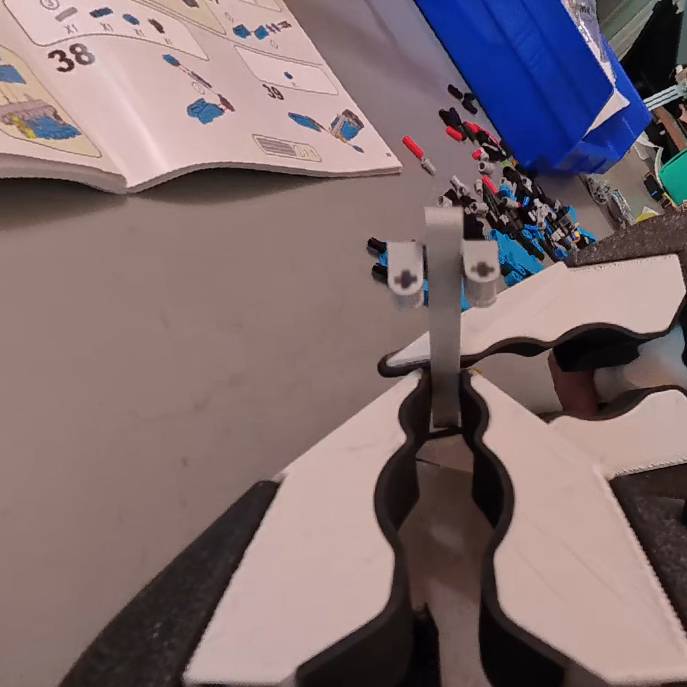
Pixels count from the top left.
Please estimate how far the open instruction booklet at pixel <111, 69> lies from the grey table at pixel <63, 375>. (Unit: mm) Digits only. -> 115
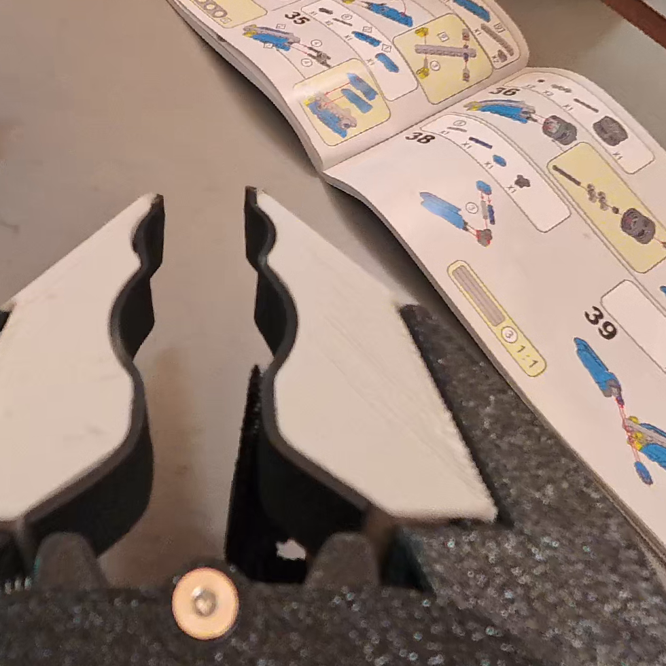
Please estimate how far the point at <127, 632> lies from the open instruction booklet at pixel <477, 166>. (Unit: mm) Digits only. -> 219
